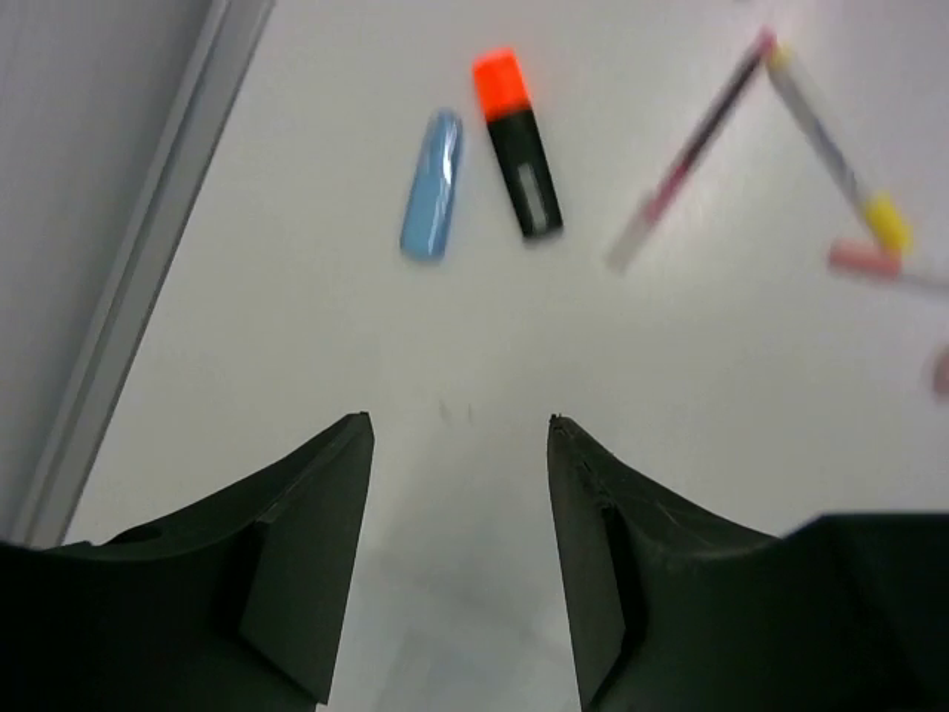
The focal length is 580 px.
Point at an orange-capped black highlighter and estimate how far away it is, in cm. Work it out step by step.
Pixel: (498, 82)
Endpoints: (490, 53), (544, 237)
Span in pixels = sqrt((544 - 490)^2 + (237 - 53)^2) = 192 px
True span ≈ 10.9 cm
Depth = focal length * true span / span in pixels = 580 * 10.9 / 192 = 32.9 cm
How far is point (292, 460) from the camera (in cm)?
10.9
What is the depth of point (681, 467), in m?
0.333
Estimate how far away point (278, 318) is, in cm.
38.3
